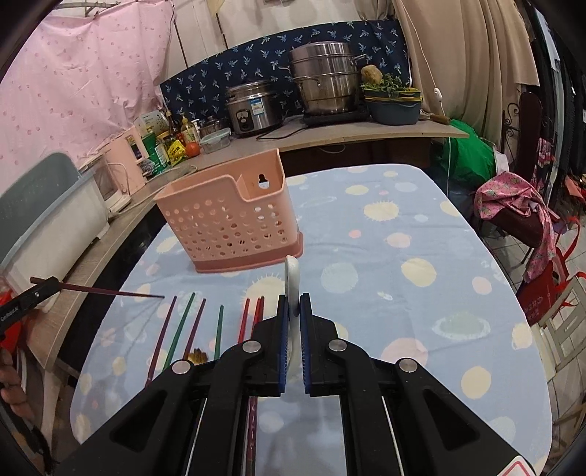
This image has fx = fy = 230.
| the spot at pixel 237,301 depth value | 12 inches |
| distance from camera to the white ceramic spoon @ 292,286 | 5 inches |
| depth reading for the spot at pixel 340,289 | 11 inches |
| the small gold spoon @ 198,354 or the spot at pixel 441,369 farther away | the small gold spoon @ 198,354 |
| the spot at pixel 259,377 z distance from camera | 3 inches |
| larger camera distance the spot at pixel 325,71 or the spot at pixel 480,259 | the spot at pixel 325,71 |
